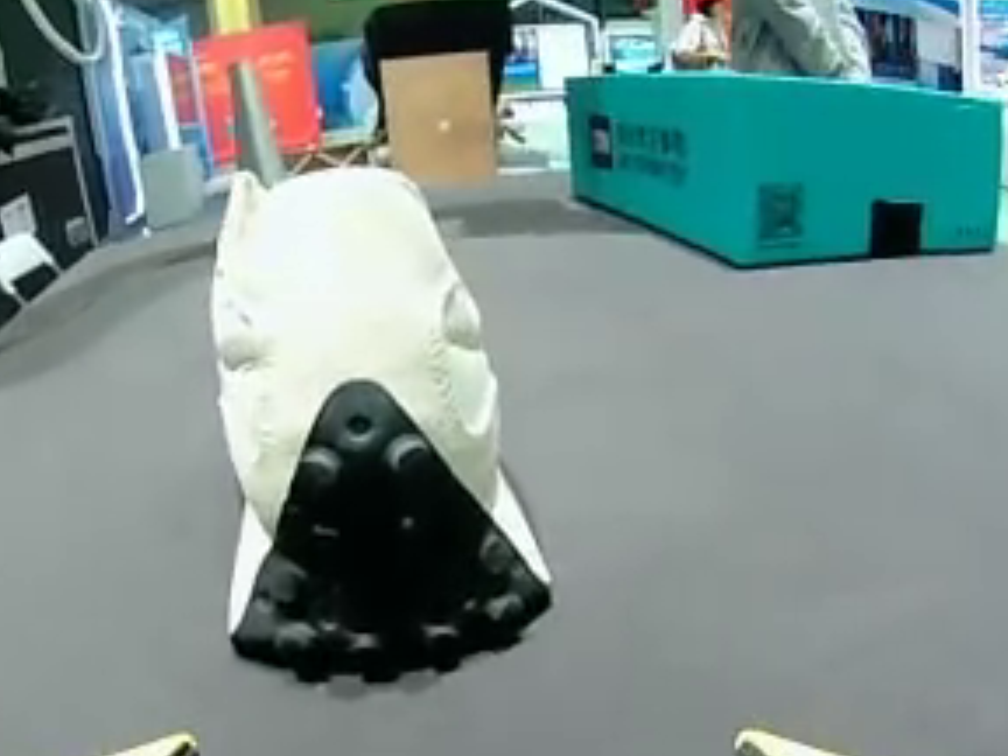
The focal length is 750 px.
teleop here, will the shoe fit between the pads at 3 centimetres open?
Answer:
no
